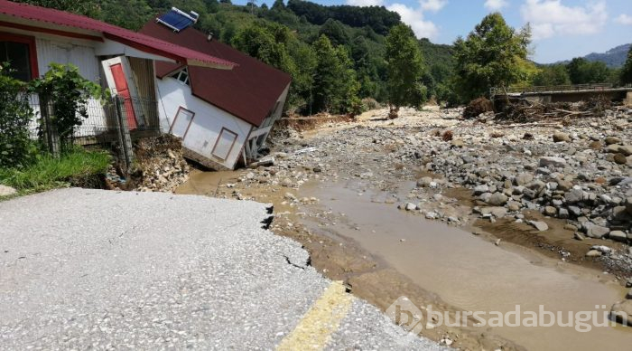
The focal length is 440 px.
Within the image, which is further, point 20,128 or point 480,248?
point 480,248

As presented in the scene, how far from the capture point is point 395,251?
8.79 metres

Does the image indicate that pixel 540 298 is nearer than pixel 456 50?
Yes

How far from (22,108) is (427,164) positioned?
13.4m

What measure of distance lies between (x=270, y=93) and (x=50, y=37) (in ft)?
35.3

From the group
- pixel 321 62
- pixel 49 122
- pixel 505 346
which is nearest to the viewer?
pixel 505 346

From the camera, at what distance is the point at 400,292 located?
6.71 m

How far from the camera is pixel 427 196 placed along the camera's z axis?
43.2 ft

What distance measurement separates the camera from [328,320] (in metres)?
4.11

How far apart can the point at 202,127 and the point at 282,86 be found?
665cm

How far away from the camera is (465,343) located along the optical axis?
531 cm

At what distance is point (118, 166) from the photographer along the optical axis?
9.94 meters

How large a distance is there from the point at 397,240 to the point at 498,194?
13.8ft

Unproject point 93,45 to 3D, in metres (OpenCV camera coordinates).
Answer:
(-5.71, -3.33, 11.29)

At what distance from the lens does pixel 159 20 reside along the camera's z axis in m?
19.8

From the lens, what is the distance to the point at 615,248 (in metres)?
8.59

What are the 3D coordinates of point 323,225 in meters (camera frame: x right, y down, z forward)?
(0.18, 1.18, 10.35)

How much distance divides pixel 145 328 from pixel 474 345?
377 cm

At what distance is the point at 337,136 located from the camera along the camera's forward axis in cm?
2900

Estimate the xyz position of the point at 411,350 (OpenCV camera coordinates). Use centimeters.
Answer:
(85, 156, 393)

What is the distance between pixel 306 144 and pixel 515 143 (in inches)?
443

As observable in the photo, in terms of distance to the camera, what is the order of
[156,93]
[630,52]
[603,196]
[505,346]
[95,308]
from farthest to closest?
[630,52], [156,93], [603,196], [505,346], [95,308]

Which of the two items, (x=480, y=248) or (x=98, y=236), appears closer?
(x=98, y=236)
